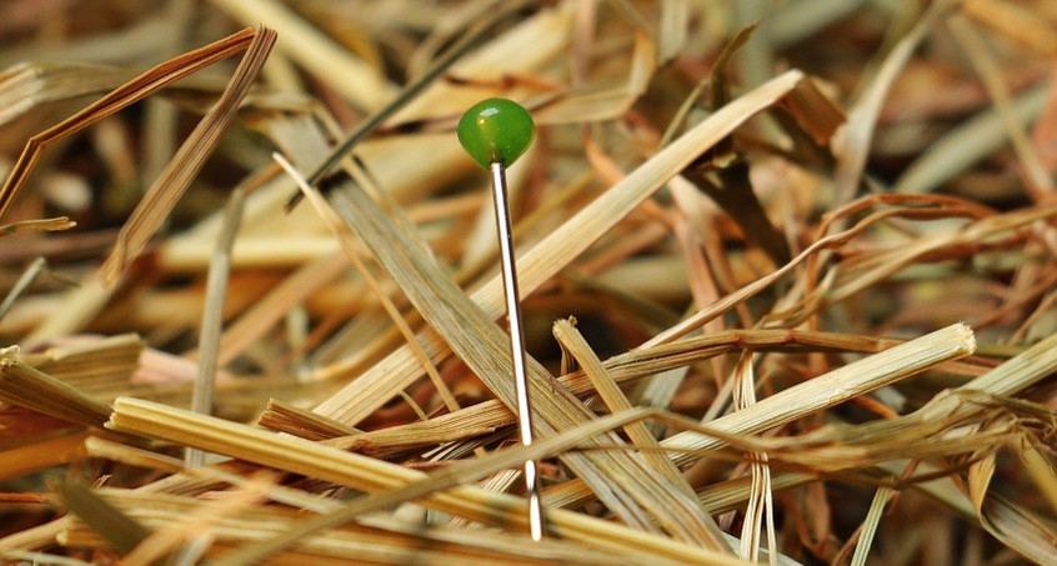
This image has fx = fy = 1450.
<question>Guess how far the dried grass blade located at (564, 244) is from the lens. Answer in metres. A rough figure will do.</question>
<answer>0.11 m</answer>
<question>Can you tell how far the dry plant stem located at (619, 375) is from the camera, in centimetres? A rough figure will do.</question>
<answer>10 cm</answer>
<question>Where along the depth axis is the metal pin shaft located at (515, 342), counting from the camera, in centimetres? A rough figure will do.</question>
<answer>10 cm</answer>
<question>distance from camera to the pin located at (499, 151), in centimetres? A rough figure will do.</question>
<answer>10 cm</answer>
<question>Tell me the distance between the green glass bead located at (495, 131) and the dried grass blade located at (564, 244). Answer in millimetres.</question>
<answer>11 mm</answer>
